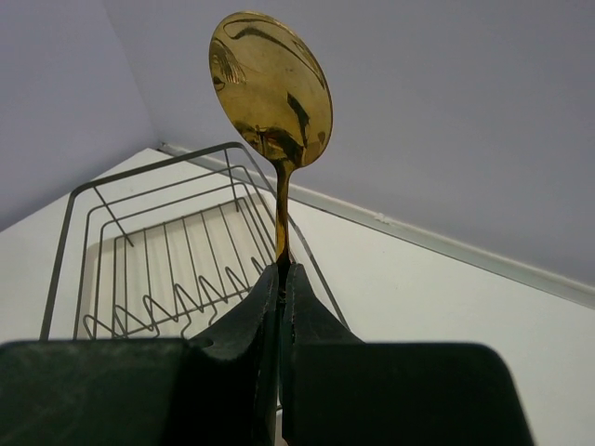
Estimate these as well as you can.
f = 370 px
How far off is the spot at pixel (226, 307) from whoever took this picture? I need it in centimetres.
46
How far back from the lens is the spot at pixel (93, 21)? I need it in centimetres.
73
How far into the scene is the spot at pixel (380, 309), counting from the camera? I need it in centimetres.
47
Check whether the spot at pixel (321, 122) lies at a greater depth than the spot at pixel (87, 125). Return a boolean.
False
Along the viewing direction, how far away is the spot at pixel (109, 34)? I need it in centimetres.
76
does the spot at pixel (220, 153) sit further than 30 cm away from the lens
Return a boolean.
True
